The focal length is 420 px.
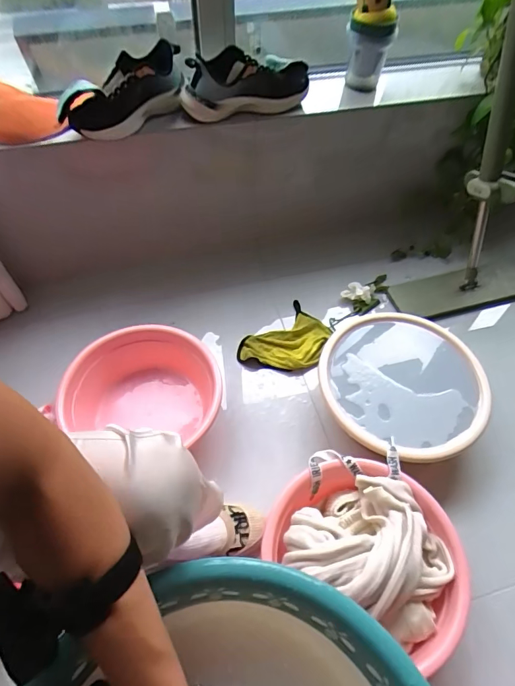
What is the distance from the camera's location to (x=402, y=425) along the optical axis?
77.3 centimetres

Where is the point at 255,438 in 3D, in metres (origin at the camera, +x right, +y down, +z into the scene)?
(-0.004, 0.210, 0.911)

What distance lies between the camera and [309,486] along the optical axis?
2.374 ft

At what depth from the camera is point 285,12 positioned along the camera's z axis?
1.092 meters

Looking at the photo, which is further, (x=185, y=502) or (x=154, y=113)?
(x=154, y=113)

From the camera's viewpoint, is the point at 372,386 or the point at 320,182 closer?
the point at 372,386

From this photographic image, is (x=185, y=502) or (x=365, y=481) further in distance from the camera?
(x=365, y=481)

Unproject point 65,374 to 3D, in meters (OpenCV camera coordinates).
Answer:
(-0.392, 0.065, 0.851)

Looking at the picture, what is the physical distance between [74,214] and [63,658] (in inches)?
35.85

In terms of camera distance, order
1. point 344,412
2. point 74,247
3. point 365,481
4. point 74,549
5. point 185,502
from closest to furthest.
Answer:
point 74,549, point 185,502, point 365,481, point 344,412, point 74,247

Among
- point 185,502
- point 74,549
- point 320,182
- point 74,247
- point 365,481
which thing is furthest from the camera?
point 320,182

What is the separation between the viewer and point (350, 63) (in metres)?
1.016

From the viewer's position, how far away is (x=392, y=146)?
1.237 meters

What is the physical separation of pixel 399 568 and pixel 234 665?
267 mm

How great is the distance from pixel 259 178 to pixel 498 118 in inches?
22.75

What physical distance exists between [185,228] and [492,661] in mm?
1187

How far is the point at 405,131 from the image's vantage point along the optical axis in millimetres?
1179

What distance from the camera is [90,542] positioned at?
277 millimetres

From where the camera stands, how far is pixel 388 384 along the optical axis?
81.9 centimetres

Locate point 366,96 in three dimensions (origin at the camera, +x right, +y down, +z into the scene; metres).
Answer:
(0.268, -0.608, 1.026)

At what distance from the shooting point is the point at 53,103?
0.796 m

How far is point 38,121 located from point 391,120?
33.99 inches

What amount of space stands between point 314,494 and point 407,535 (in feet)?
0.564
